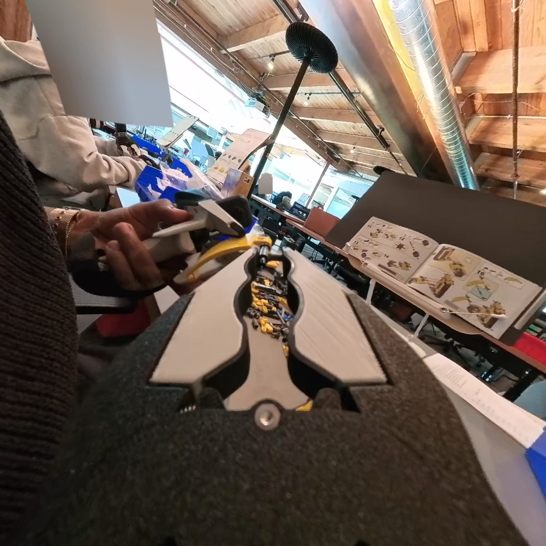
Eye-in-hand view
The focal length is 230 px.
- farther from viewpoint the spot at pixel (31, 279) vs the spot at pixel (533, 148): The spot at pixel (533, 148)
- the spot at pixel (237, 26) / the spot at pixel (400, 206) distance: 6.02m
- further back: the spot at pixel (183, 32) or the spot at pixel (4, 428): The spot at pixel (183, 32)
